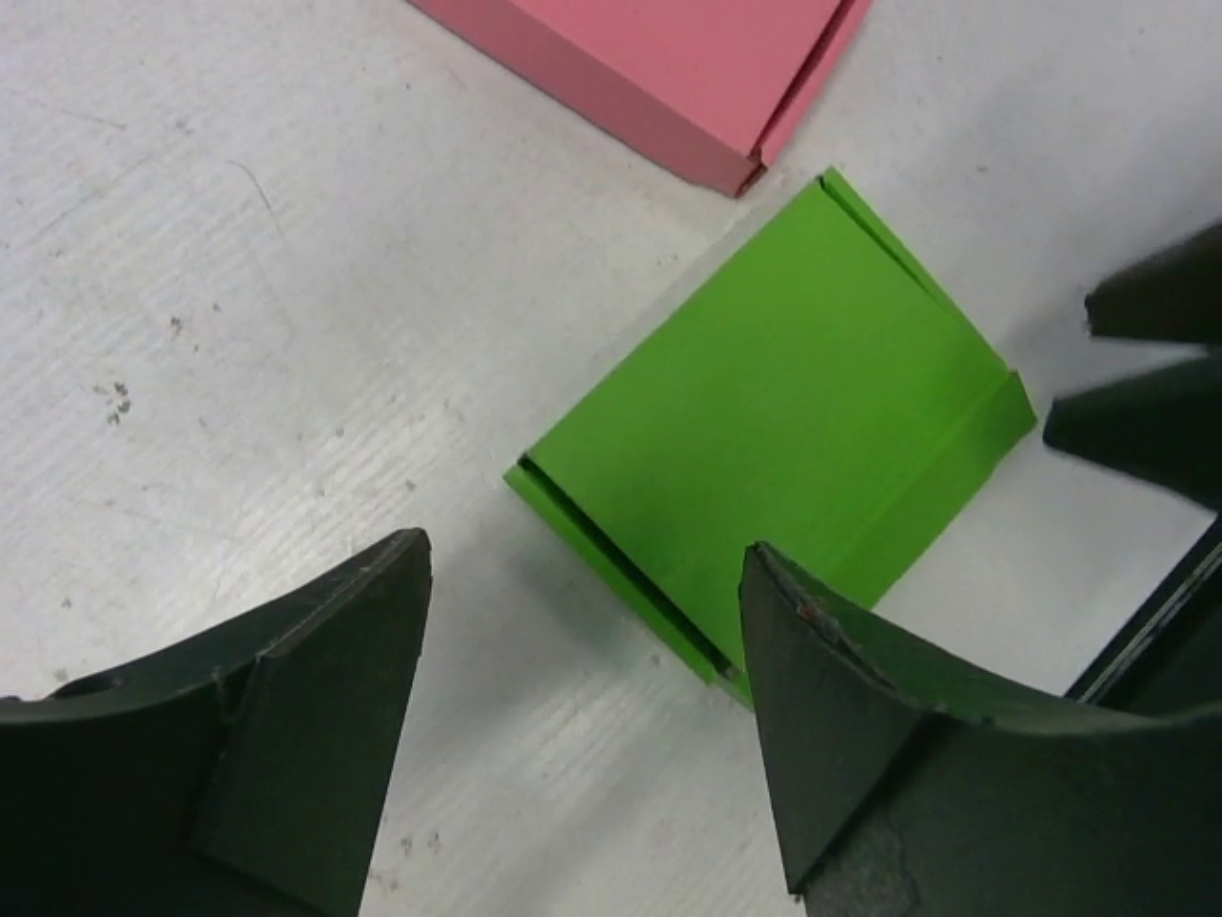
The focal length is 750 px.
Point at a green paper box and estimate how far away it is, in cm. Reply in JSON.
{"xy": [816, 409], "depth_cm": 21.3}
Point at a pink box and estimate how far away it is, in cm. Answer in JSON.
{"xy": [701, 85], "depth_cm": 21.5}
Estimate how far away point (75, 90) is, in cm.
21.0
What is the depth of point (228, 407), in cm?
21.1
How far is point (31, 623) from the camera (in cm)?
19.9
